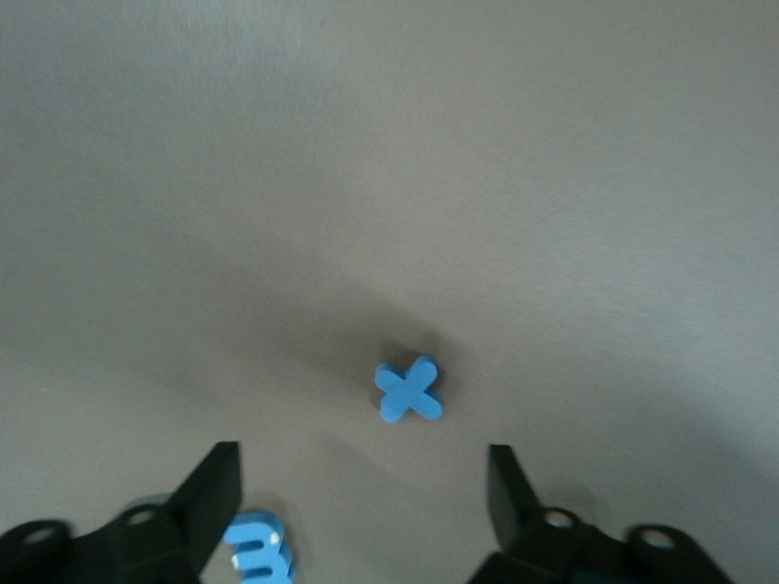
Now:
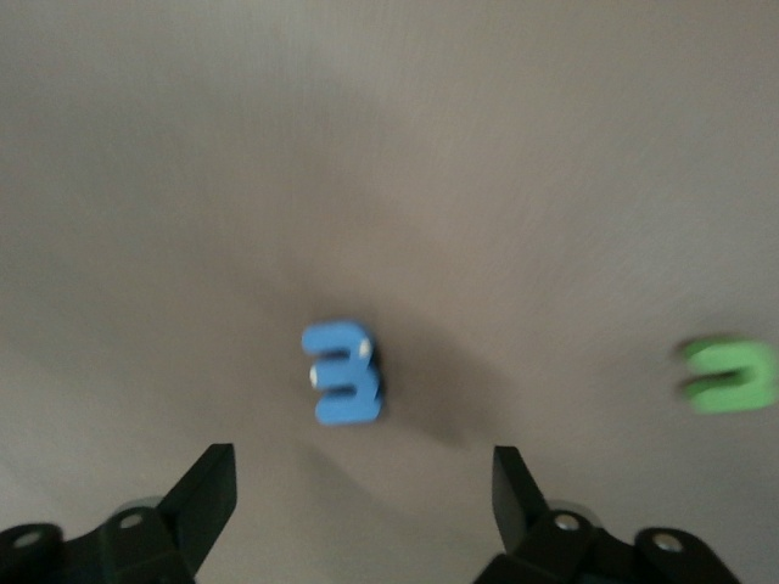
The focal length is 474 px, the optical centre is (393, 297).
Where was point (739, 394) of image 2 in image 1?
hidden
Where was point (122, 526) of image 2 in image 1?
on the gripper
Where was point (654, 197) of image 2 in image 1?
[496, 408]
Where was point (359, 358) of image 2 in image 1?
[271, 545]
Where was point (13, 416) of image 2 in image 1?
out of view
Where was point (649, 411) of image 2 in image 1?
hidden
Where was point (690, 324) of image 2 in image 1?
hidden
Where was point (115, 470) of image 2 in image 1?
out of view
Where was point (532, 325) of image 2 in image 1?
[411, 506]
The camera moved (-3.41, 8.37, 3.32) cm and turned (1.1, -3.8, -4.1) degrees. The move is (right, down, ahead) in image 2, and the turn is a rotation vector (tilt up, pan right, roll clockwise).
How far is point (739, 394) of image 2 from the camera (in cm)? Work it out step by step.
Same point in image 1: hidden, so can't triangulate
Depth by eye ≈ 15.6 cm
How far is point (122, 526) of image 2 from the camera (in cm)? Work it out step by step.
Same point in image 1: it moves with the camera, so can't triangulate
Depth by eye ≈ 10.4 cm
